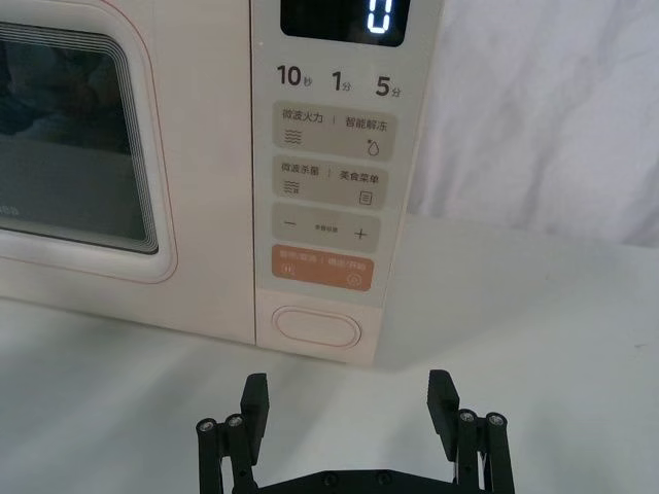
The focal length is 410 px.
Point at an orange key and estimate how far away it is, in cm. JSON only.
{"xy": [324, 268], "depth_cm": 23.5}
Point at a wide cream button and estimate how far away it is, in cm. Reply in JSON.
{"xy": [317, 327], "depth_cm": 26.1}
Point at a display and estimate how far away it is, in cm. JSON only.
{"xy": [345, 19], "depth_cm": 16.7}
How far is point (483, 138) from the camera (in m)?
0.519
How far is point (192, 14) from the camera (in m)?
0.177
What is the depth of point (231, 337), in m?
0.282
